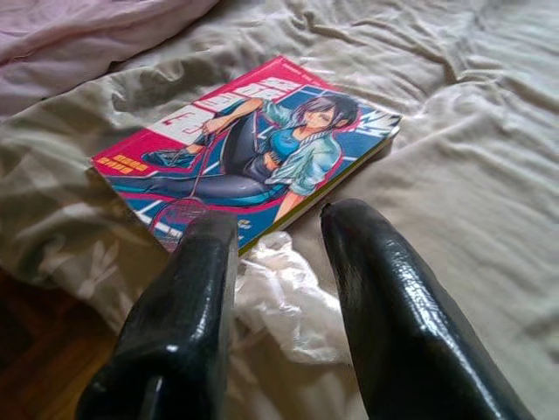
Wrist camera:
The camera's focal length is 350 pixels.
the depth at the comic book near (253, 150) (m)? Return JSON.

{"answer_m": 0.278}

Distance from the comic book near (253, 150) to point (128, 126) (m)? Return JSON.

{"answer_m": 0.109}

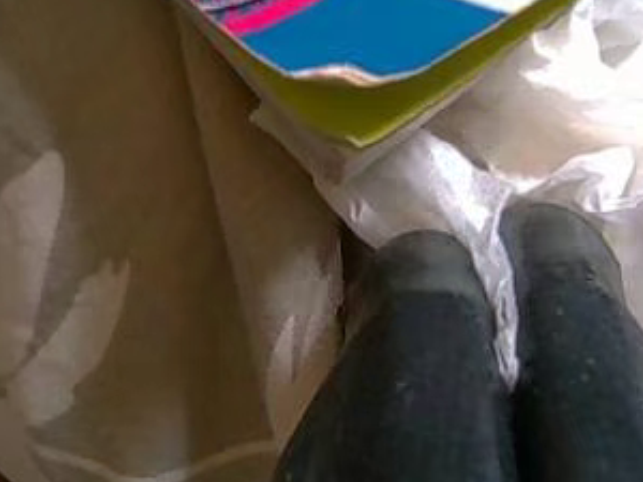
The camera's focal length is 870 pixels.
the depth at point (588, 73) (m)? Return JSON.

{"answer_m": 0.104}

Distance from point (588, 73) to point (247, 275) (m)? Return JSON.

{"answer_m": 0.051}

